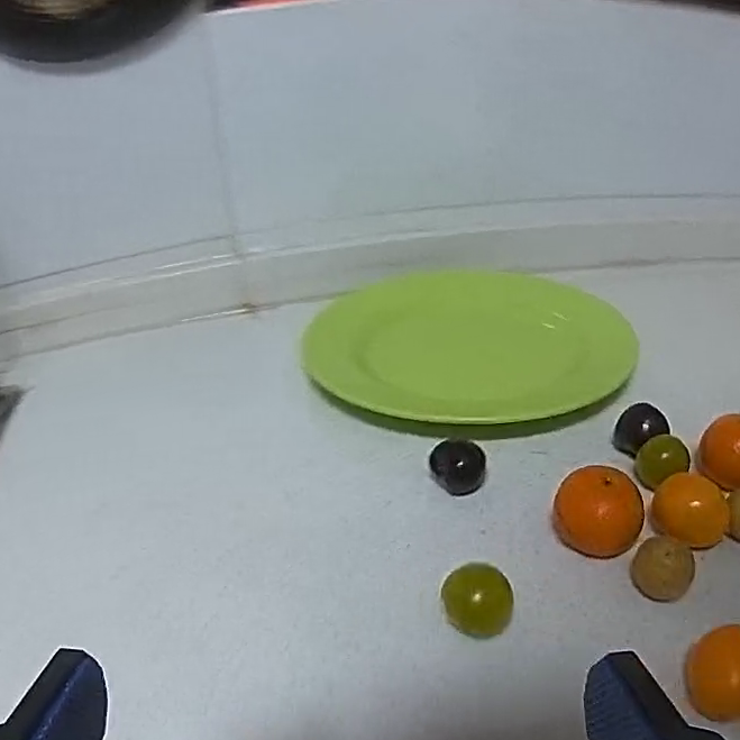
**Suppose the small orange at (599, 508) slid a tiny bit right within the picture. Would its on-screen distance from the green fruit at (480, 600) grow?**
yes

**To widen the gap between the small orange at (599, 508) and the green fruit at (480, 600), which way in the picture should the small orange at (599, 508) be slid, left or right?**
right

